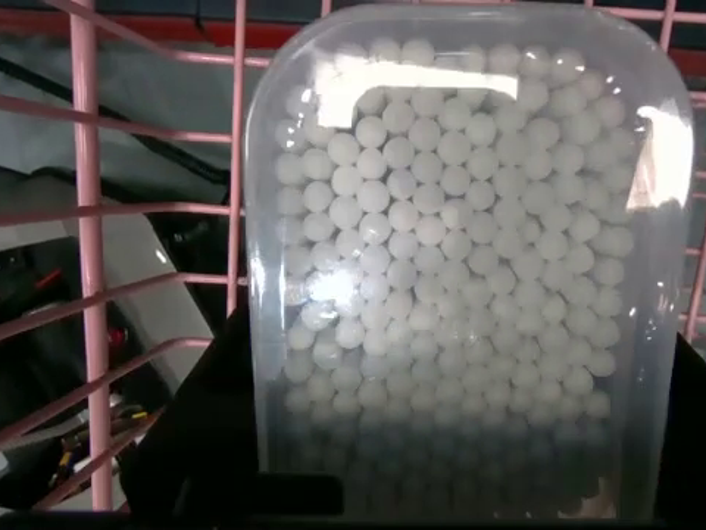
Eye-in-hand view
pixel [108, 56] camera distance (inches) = 32
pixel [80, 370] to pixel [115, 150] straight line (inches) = 14
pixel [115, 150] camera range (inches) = 32
